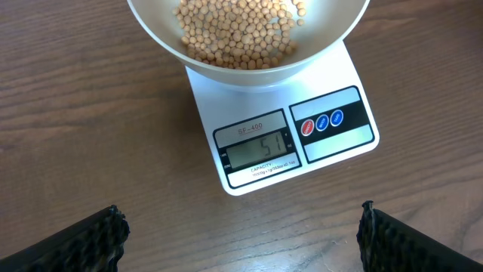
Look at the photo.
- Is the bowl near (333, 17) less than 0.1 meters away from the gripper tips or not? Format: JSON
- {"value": false}
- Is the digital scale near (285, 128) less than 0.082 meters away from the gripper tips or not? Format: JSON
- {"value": false}
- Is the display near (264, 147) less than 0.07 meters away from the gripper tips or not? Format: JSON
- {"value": false}
